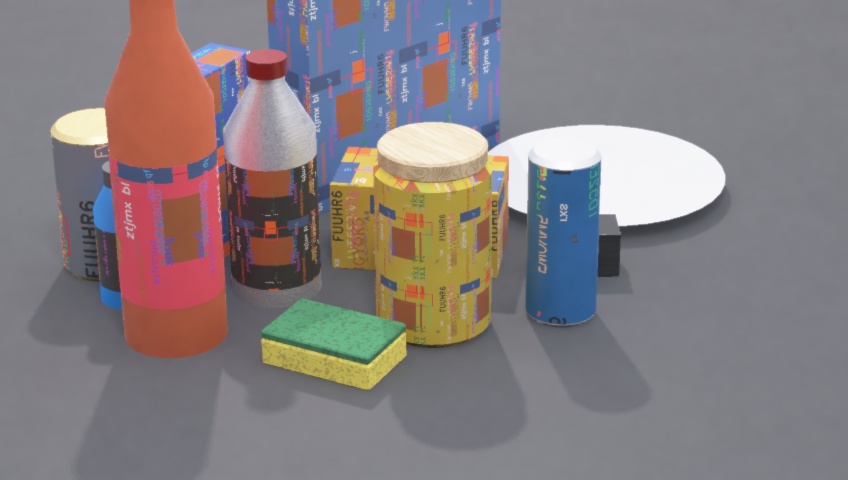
The scene depth at the spot at pixel (x=375, y=198) is 4.4 ft.
The camera is separated from the jar at (x=433, y=232) by 4.4 ft.
Looking through the camera, the sponge at (x=334, y=344) is about 4.3 ft away.
From the can at (x=562, y=231) to the sponge at (x=334, y=344) it is 0.6 ft.
